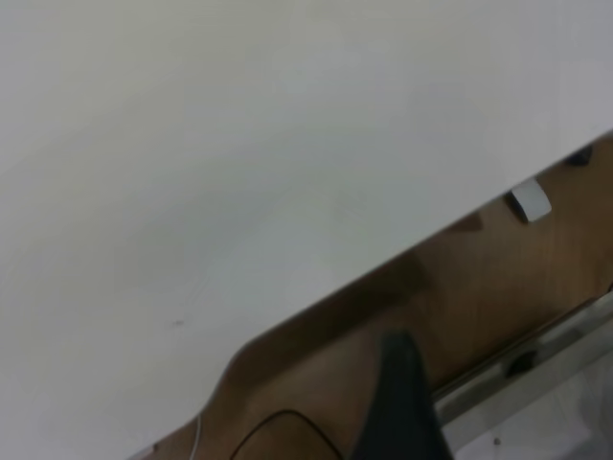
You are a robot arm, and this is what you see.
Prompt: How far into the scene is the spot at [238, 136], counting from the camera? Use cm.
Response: About 49.2 cm.

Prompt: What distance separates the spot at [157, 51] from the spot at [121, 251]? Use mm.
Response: About 171 mm.

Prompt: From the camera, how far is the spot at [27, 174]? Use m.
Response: About 0.478 m.

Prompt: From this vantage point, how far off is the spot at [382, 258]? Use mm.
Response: About 478 mm.

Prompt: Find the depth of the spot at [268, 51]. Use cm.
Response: About 50.7 cm.

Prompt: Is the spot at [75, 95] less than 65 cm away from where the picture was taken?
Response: Yes.

